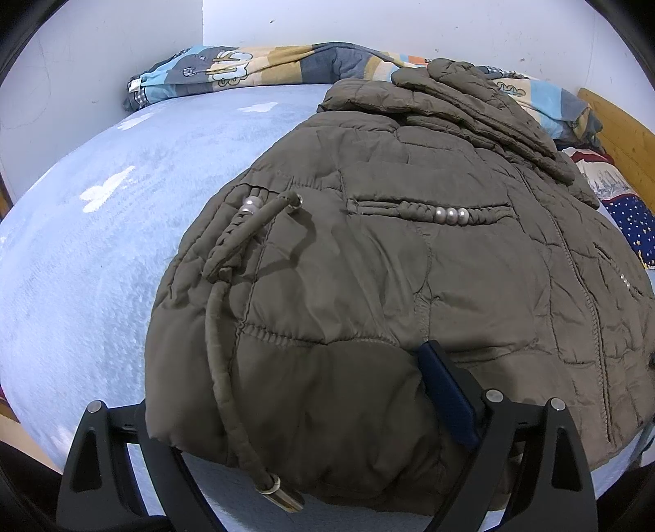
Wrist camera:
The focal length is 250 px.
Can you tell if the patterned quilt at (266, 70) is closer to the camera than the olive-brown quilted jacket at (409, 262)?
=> no
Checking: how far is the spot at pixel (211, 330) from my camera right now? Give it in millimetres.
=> Its depth is about 73mm.
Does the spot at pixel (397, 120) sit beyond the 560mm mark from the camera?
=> no
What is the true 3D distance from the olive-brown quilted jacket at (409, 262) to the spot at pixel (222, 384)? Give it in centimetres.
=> The distance is about 10.3cm.
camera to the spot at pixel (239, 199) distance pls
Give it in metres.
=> Somewhere near 0.123m.
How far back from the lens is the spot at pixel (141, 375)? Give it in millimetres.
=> Roughly 92mm from the viewpoint.
